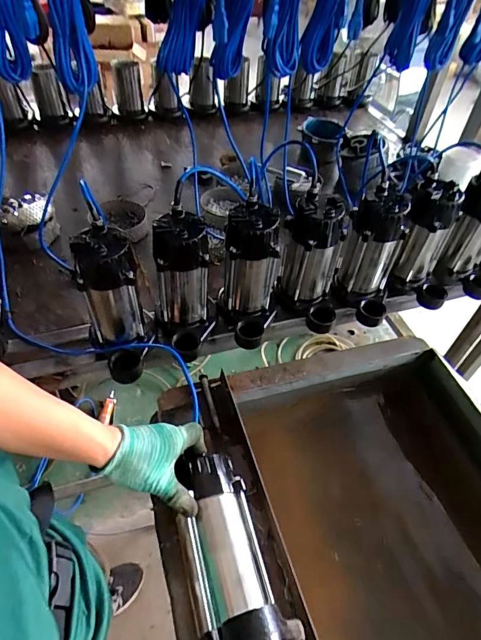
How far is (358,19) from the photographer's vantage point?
2.677ft

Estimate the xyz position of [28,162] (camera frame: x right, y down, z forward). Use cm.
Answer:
(-61.8, -45.9, 121.2)

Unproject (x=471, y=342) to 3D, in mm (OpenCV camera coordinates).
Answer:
(763, 73, 1379)

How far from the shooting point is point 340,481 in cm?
80.8

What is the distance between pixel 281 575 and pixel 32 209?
850 mm

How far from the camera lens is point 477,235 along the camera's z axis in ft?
2.894

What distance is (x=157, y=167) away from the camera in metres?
1.242

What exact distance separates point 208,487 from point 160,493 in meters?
0.063

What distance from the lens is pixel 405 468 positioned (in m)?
0.792

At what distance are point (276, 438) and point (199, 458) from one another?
32.8 centimetres

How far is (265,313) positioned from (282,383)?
14.9 cm

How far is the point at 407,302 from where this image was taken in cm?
94.5

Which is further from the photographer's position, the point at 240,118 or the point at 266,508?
the point at 240,118

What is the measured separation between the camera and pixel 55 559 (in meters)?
0.372

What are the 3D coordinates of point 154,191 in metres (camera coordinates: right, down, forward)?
(-0.235, -0.350, 1.139)

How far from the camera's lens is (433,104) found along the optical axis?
55.89 inches

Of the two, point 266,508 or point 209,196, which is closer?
point 266,508

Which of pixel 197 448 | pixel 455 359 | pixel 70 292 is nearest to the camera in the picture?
pixel 197 448

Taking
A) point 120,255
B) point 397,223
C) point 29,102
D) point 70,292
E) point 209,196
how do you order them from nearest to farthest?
point 120,255 < point 397,223 < point 70,292 < point 209,196 < point 29,102

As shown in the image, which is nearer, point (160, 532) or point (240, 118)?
point (160, 532)

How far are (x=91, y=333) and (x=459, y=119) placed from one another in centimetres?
142.0

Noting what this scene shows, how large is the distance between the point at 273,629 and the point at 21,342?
2.092 ft

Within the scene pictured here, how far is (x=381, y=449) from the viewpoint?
817 mm
